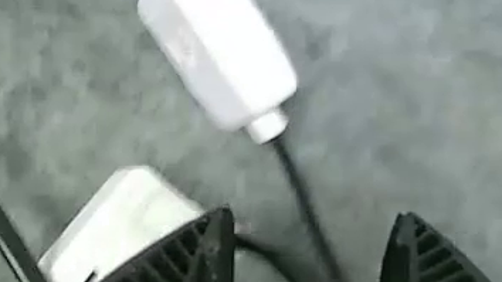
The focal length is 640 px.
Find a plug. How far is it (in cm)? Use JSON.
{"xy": [199, 13], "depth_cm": 17.5}
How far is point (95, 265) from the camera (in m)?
0.153
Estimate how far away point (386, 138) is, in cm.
22.0
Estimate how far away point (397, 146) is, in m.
0.221
